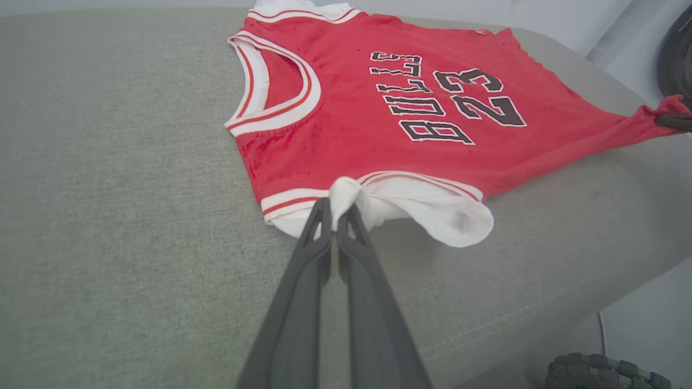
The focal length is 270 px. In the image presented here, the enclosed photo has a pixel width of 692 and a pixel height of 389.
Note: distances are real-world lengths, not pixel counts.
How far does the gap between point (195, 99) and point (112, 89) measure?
0.247 feet

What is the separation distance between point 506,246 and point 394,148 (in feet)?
0.402

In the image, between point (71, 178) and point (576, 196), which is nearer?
point (71, 178)

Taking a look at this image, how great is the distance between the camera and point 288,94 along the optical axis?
0.829 feet

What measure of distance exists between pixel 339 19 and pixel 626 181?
41.6 centimetres

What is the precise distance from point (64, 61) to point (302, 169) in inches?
10.73

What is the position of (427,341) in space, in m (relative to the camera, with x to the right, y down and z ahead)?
(0.051, 0.099, 0.163)

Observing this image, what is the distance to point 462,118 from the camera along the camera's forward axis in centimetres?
27.9

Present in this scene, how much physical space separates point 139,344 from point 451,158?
0.853 ft

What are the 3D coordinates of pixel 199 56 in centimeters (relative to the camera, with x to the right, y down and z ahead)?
(-15.5, -13.6, 27.3)

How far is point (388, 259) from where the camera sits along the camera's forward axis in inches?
7.36

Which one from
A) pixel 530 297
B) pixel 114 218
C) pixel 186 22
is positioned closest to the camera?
pixel 114 218

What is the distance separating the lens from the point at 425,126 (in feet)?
0.854

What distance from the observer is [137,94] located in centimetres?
22.5

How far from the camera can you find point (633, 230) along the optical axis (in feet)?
0.841

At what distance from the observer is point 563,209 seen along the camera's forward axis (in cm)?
24.9

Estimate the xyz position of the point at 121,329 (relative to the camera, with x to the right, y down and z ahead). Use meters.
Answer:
(-0.124, 0.080, 0.138)

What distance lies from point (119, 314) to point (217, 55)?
25.4 cm

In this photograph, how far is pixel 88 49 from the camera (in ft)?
0.858

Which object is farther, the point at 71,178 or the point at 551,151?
the point at 551,151

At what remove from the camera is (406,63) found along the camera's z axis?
323 mm

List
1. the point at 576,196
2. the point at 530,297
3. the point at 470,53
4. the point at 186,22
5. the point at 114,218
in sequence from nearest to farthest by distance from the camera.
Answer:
the point at 114,218
the point at 530,297
the point at 576,196
the point at 186,22
the point at 470,53
